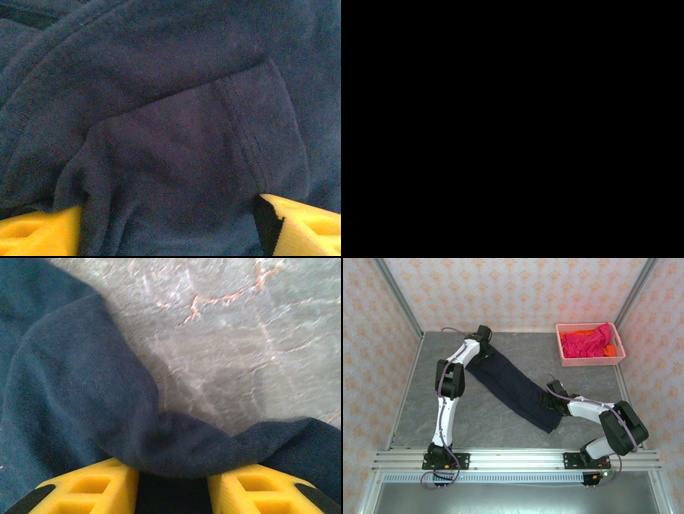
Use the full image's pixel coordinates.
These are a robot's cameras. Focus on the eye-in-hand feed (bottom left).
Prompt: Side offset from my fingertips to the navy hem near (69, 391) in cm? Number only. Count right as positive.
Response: -4.5

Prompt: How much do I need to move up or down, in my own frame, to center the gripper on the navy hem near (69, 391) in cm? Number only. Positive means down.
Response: -3.1

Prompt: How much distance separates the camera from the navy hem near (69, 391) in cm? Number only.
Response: 8.9

